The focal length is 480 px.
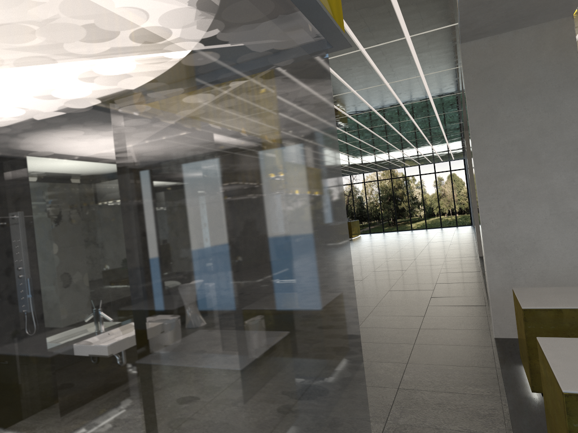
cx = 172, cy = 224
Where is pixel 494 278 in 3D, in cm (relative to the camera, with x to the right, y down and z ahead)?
(579, 98, 866)

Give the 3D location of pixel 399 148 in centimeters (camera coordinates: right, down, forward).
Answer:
(1375, -454, 2903)

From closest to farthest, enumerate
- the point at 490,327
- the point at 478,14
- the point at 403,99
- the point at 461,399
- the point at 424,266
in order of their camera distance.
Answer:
the point at 461,399 → the point at 478,14 → the point at 490,327 → the point at 403,99 → the point at 424,266

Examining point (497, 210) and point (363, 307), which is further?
point (363, 307)

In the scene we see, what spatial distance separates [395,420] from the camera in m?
5.80

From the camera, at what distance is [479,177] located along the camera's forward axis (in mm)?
8695

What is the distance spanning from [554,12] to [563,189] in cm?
286

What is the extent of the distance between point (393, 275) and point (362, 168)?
2523 centimetres

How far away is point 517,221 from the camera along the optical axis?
8.43 metres

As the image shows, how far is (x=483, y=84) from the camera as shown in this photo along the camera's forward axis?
8597 millimetres

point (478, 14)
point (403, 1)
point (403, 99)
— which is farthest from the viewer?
point (403, 99)

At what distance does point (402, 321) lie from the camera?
10662 mm

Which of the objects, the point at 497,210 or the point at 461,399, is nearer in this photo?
the point at 461,399

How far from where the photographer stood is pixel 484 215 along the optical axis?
28.5 feet

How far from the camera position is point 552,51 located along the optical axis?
26.5 feet

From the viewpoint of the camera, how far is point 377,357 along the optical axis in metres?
8.30

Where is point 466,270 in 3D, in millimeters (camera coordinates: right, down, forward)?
(10295, 1648, 16847)

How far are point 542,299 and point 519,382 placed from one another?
121 centimetres

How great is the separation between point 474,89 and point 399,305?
5.78 m

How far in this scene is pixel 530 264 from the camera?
838 cm

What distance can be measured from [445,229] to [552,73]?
36.5m

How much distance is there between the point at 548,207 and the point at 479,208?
3.27 feet

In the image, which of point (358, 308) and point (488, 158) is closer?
point (488, 158)
